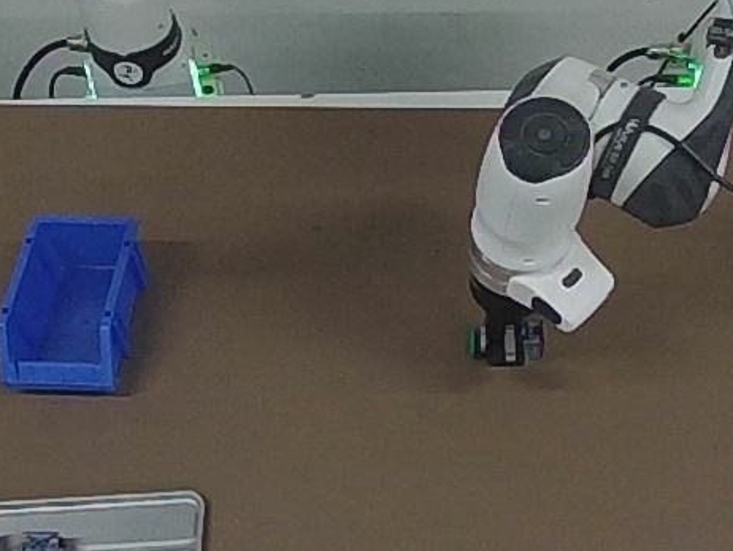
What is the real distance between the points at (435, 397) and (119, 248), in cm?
37.0
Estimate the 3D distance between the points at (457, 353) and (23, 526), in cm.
45.1
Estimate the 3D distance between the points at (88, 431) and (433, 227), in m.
0.435
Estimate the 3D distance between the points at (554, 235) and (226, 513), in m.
0.414
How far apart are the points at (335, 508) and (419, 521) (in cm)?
8.1
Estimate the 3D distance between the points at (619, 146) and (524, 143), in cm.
9.6
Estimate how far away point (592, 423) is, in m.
0.989
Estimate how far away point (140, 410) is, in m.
0.988
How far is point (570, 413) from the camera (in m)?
0.993
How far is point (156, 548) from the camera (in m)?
0.899
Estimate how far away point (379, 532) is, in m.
0.915
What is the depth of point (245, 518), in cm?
92.0
